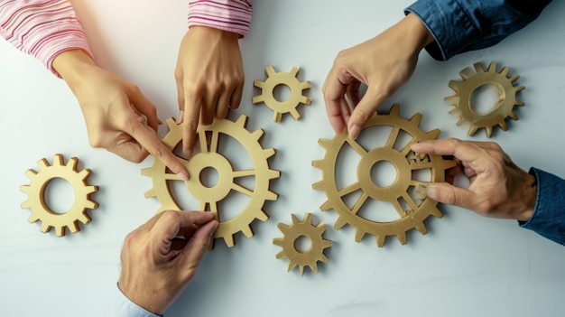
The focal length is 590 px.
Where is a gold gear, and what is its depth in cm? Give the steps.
Pixel: (383, 192)
Endpoints: (336, 225), (437, 129)
Apparent size = √((437 − 336)² + (225 − 129)²) = 139 px
Real size ≈ 18.0 cm
Distance from the camera = focal length × real size / apparent size = 590 × 18.0 / 139 = 76.4 cm
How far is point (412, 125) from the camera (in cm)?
76.6
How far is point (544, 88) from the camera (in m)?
0.775
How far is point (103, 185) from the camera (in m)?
0.809
